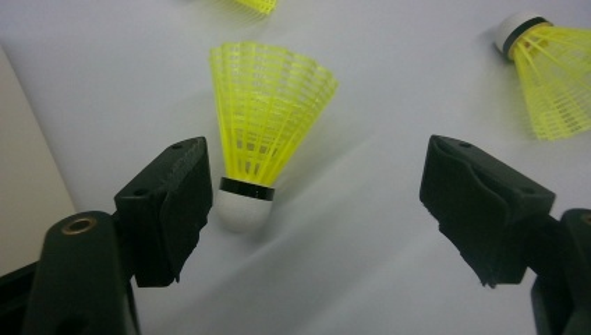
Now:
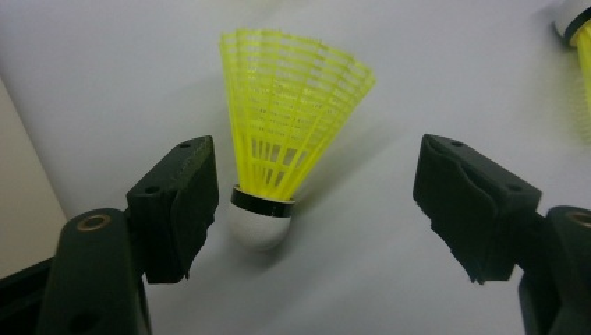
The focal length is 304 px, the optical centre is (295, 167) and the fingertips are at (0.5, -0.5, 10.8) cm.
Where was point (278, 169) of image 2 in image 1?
[259, 157]
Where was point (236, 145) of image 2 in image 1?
[223, 138]
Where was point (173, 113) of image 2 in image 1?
[170, 122]
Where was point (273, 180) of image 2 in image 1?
[255, 167]
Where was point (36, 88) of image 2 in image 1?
[52, 103]
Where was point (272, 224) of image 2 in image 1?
[256, 205]
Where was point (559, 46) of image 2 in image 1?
[501, 60]
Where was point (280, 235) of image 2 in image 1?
[264, 217]
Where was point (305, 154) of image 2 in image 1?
[281, 144]
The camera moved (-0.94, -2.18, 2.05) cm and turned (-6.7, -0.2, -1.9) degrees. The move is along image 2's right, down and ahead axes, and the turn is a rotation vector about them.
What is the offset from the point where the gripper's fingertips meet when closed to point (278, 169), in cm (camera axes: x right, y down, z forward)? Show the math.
Match in image 1: (259, 157)
Lens distortion: small
Corrected for the turn = (259, 157) rotated by (6.7, 0.2, 1.9) degrees = (261, 120)
Parallax in y = 120 − 169 = -49 px
Pixels from centre = 120 − 167 = -47 px
Depth = (focal length × move down − pixels from centre × move ahead) ÷ parallax = (304 × (-2.18) − (-47) × 2.05) ÷ (-49) = (-662.72 − (-96.35)) ÷ (-49) = -566.37 ÷ (-49) = 11.6 cm
Right of the camera = (x − centre x) × depth ÷ focal length = (278 − 295) × 11.6 ÷ 304 = -0.6 cm
Down from the camera = (y − centre y) × depth ÷ focal length = (169 − 167) × 11.6 ÷ 304 = 0.1 cm
From the fingertips = (right, down, depth) − fingertips = (-0.6, 0.1, 11.6) − (0.5, -0.5, 10.8) = (-1.1, 0.6, 0.8) cm
Between the fingers? maybe
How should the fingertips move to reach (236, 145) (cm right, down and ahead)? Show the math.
Match in image 1: (223, 138)
Lens distortion: small
Corrected for the turn = (223, 138) rotated by (6.7, 0.2, 1.9) degrees = (224, 99)
Parallax in y = 99 − 145 = -46 px
Pixels from centre = 99 − 167 = -68 px
Depth = (focal length × move down − pixels from centre × move ahead) ÷ parallax = (304 × (-2.18) − (-68) × 2.05) ÷ (-46) = (-662.72 − (-139.4)) ÷ (-46) = -523.32 ÷ (-46) = 11.4 cm
Right of the camera = (x − centre x) × depth ÷ focal length = (236 − 295) × 11.4 ÷ 304 = -2.2 cm
Down from the camera = (y − centre y) × depth ÷ focal length = (145 − 167) × 11.4 ÷ 304 = -0.8 cm
From the fingertips = (right, down, depth) − fingertips = (-2.2, -0.8, 11.4) − (0.5, -0.5, 10.8) = (-2.7, -0.3, 0.6) cm
Between the fingers? maybe
